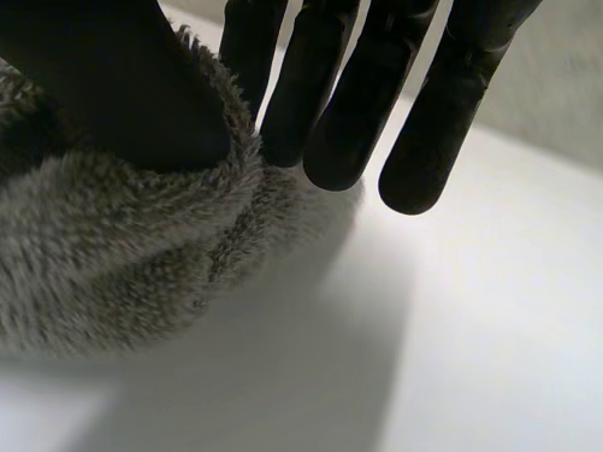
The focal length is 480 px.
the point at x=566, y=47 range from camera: 54.9 centimeters.
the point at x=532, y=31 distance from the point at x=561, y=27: 2.9 centimeters.
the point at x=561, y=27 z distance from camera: 54.2 centimeters.
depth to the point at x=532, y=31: 55.2 centimeters.
